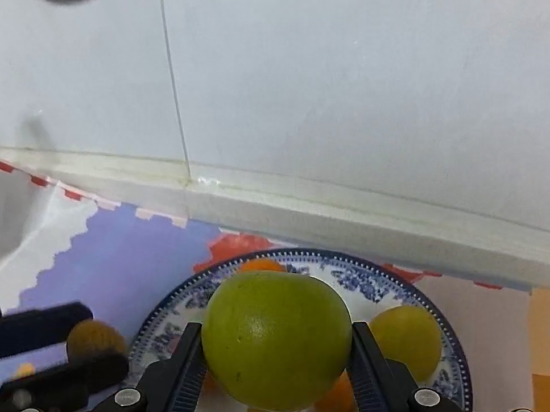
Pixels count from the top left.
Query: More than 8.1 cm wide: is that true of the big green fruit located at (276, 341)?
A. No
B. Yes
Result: A
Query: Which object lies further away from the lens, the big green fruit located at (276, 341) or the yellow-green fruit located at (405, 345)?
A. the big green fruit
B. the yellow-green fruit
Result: B
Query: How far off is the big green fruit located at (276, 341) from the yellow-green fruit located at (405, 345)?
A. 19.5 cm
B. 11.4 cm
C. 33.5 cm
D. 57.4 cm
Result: B
